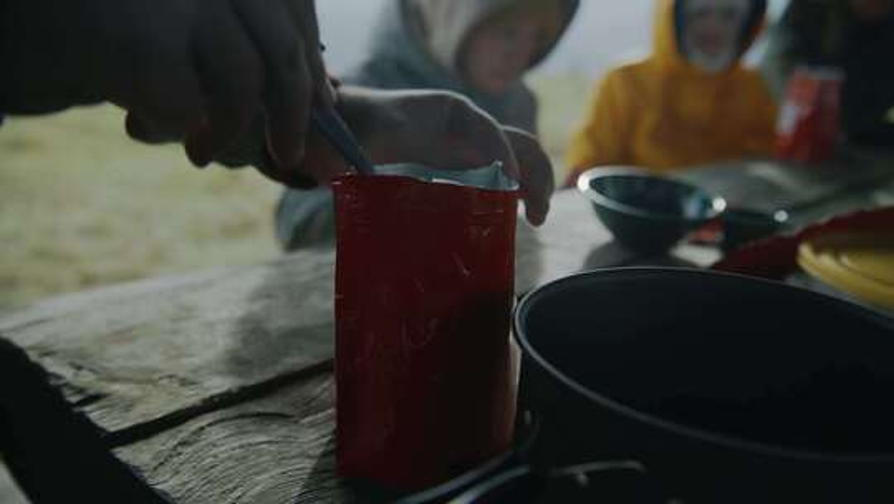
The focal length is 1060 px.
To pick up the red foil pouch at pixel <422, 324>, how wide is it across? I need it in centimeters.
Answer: The width of the red foil pouch at pixel <422, 324> is 9.6 cm.
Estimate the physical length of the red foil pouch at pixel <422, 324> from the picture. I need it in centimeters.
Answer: The actual length of the red foil pouch at pixel <422, 324> is close to 17.8 cm.
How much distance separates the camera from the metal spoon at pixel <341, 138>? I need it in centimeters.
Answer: The metal spoon at pixel <341, 138> is at a depth of 64.4 cm.
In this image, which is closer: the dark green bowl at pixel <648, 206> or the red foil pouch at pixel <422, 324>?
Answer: Checking the dark green bowl at pixel <648, 206> against the red foil pouch at pixel <422, 324>, the one with less depth is the red foil pouch.
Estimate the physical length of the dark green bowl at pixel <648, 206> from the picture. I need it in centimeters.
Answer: Based on the photo, the length of the dark green bowl at pixel <648, 206> is estimated at 14.0 cm.
